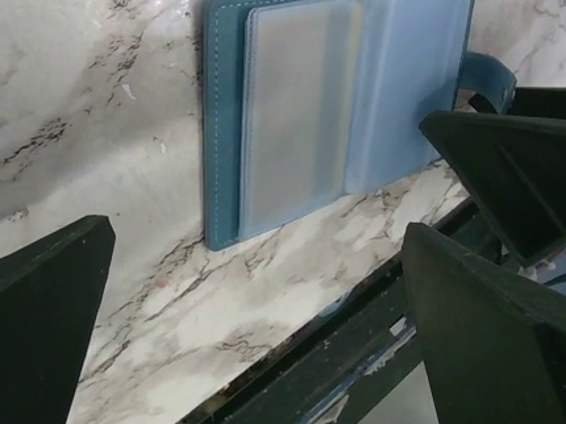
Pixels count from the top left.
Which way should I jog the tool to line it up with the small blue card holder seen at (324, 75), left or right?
right
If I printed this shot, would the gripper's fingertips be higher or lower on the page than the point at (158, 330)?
higher
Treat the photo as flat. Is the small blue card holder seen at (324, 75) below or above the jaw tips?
above
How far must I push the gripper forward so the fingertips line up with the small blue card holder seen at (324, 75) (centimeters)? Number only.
8.1
